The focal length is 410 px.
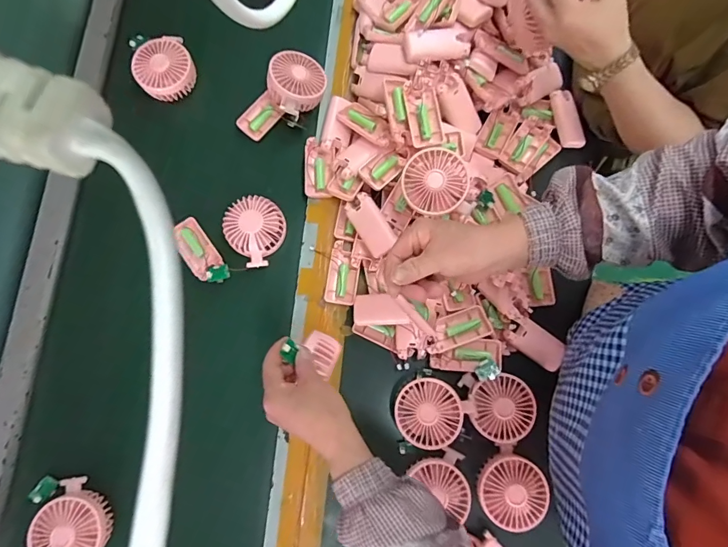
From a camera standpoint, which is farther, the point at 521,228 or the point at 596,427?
the point at 521,228

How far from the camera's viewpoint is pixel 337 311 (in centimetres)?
61.7

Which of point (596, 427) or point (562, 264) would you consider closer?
point (596, 427)

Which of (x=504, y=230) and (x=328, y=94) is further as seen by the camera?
(x=328, y=94)

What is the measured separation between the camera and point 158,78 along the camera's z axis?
2.090 ft

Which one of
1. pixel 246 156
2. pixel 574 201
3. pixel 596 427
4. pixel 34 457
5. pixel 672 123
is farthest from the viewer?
pixel 246 156

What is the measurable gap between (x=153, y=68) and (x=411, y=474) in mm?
698

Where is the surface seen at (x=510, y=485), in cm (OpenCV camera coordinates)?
(19.1, 27.7, 53.6)

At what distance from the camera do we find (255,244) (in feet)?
1.934

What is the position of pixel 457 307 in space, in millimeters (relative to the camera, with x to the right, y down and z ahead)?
(132, 49, 580)

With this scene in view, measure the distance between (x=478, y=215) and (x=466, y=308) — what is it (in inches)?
5.33

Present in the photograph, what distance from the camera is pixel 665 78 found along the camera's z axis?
51.0cm

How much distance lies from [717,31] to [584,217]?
0.306m

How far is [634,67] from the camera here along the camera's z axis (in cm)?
46.8

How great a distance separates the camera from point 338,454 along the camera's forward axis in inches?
14.51

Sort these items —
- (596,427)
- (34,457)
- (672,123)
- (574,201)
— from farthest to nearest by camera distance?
(34,457) > (672,123) > (574,201) > (596,427)

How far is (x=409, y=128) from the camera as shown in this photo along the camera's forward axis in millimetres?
586

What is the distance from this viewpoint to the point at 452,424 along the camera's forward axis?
0.537 meters

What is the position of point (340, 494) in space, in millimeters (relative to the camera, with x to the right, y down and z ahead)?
(-20, 194, 360)

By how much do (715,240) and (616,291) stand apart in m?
0.268

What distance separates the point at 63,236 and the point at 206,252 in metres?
0.230

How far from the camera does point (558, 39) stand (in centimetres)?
46.5

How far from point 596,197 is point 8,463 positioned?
79.0 centimetres
